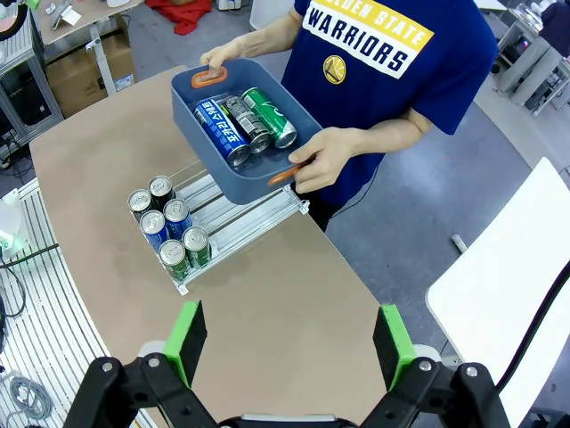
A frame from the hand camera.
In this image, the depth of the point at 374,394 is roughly 0.665 meters.
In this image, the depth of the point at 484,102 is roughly 2.714 meters.
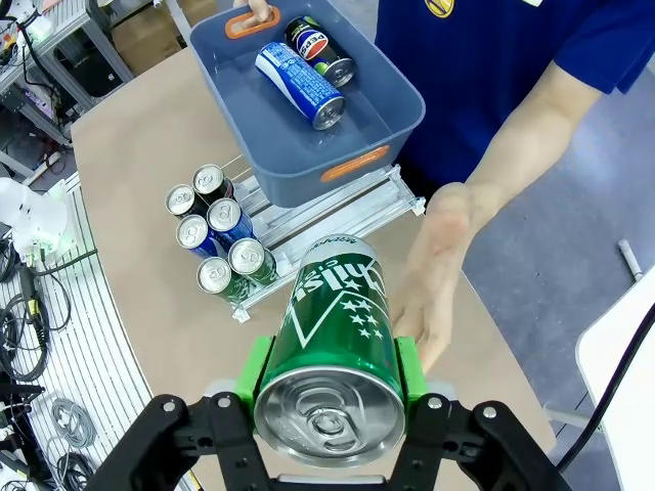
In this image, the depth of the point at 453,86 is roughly 0.474 meters.
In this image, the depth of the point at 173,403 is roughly 0.099 meters.
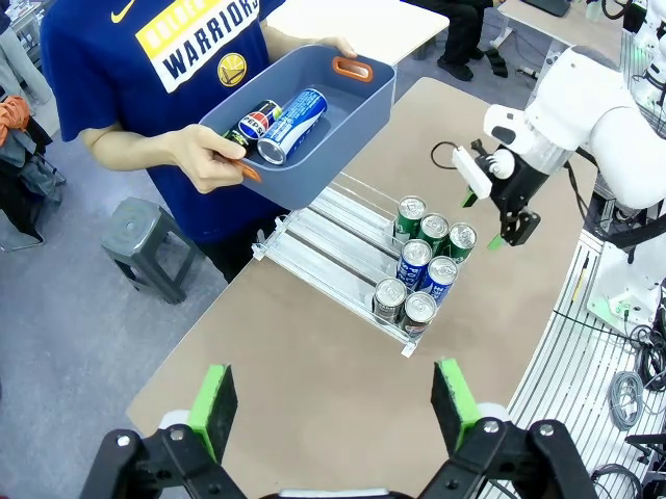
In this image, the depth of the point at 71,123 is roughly 0.463 meters.
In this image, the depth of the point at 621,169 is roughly 0.343 meters.
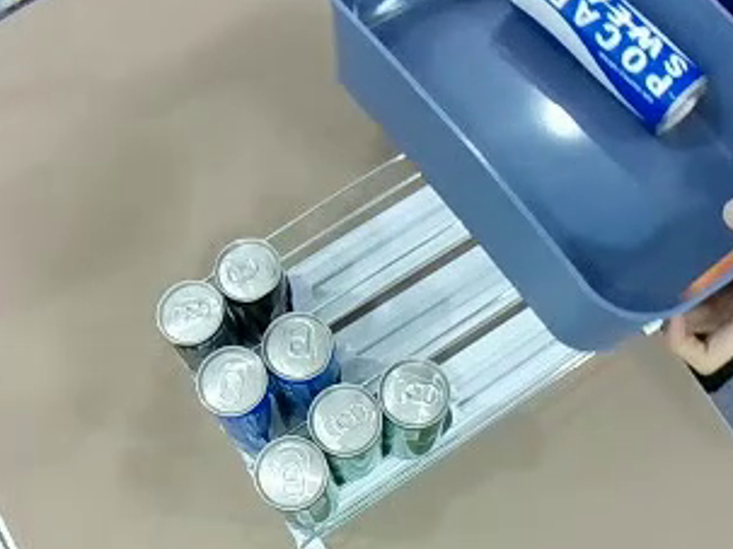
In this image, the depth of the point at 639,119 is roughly 0.546 meters.
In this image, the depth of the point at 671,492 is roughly 0.708 meters.
